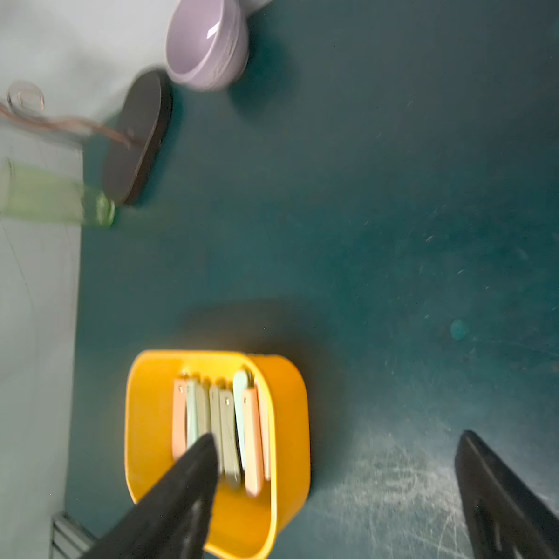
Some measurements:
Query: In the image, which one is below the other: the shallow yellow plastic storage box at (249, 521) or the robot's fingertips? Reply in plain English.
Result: The shallow yellow plastic storage box at (249, 521) appears below the robot's fingertips in the image.
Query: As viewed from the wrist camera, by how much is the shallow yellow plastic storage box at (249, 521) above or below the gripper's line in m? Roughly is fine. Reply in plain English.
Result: 0.25 m down in the wrist view.
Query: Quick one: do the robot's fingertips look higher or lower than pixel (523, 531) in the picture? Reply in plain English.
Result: The robot's fingertips are higher in the picture.
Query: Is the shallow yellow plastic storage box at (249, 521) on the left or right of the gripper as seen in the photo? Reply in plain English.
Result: Hmm, left.
